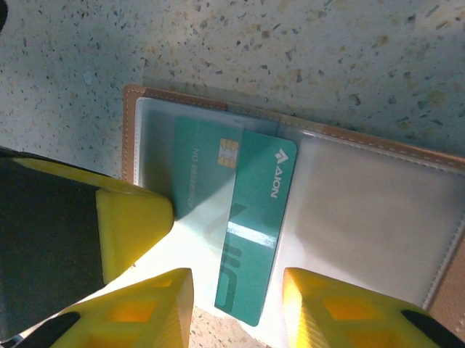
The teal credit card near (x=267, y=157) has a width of 0.9 inches.
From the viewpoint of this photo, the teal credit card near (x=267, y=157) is 4.1 inches away.
